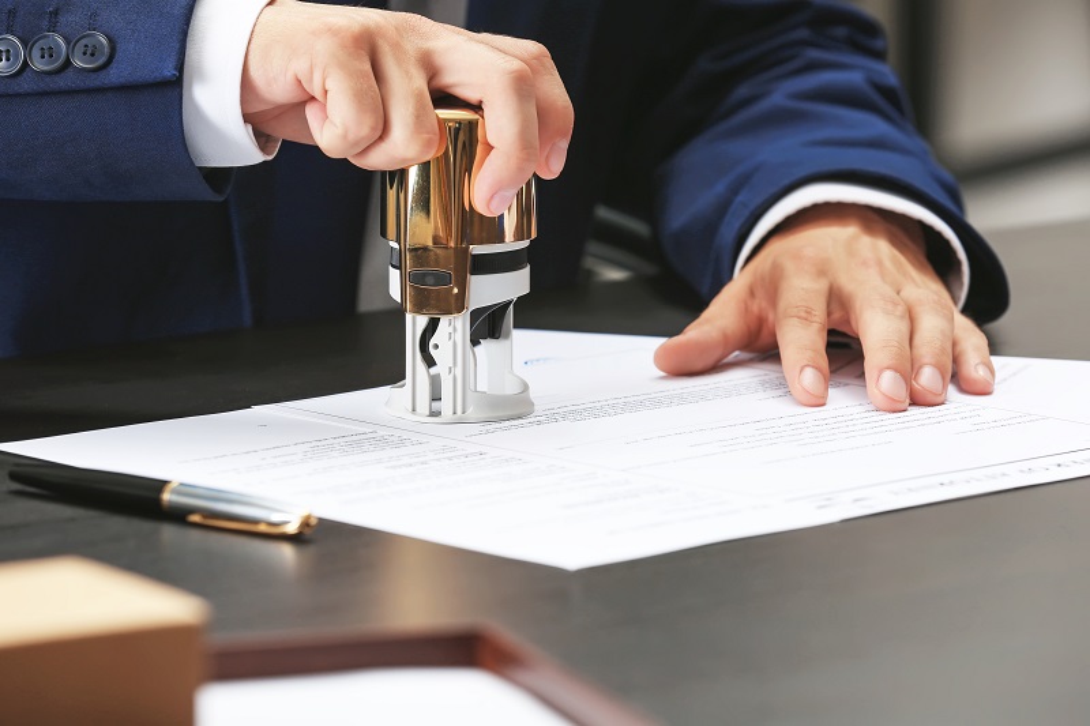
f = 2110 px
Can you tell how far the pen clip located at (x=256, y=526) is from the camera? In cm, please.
69.0cm
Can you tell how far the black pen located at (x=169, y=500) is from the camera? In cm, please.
70.4cm
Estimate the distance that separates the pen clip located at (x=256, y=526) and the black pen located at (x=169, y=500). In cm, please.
3.5cm
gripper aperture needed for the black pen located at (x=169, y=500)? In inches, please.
0.4in
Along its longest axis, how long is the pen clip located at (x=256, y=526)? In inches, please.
1.6in
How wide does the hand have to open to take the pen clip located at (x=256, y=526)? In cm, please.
0.4cm
